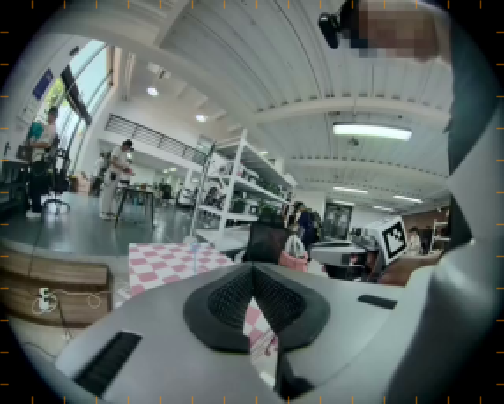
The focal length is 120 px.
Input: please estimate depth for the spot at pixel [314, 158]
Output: Roughly 3.08 m from the viewpoint.
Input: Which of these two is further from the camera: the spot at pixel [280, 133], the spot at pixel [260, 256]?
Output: Looks like the spot at pixel [280, 133].
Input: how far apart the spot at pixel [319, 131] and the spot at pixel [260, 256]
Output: My estimate is 2.54 m.
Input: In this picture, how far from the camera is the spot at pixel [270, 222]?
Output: 1.56 m or so.
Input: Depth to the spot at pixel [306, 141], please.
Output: The spot at pixel [306, 141] sits about 2.47 m away.
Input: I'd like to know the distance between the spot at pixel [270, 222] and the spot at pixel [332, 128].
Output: My estimate is 2.12 m.
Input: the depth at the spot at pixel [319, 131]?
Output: Looks like 2.03 m.
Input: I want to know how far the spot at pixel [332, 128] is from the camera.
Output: Approximately 1.81 m.
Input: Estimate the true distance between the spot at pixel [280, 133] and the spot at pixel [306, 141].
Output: Around 0.64 m, point to point.
